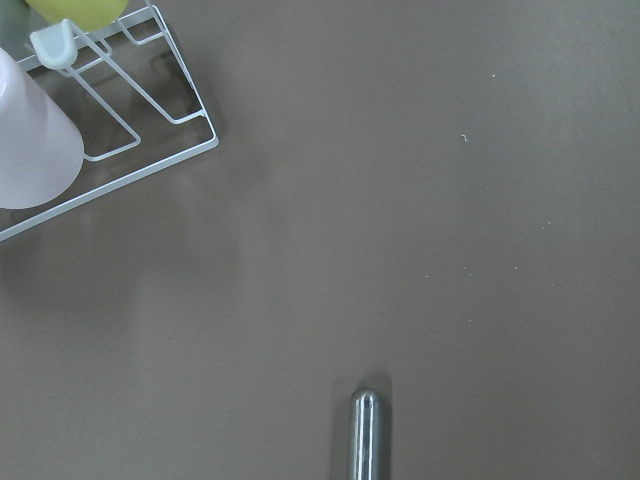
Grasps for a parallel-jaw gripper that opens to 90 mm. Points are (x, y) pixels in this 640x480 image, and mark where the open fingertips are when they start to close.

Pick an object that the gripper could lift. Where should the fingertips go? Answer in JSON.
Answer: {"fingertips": [[42, 93], [125, 43]]}

